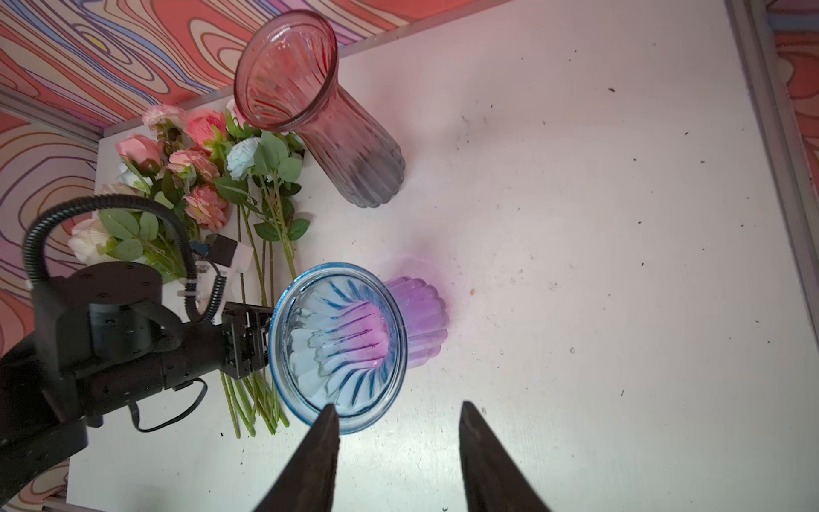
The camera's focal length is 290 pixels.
What move in the plane normal to the approach direction makes the tool tip face the dark pink vase head-on? Measure in centimetres. Answer in a sentence. Answer: Before approaching the dark pink vase, the arm must first move 9.1 centimeters left and 9.1 centimeters up.
How much further along its pointing direction must the tool tip go to reach the level of the dark pink vase? Measure in centimetres. Answer in a sentence. Answer: Moving straight along its axis, the tool tip reaches the level of the dark pink vase after 24.2 centimeters.
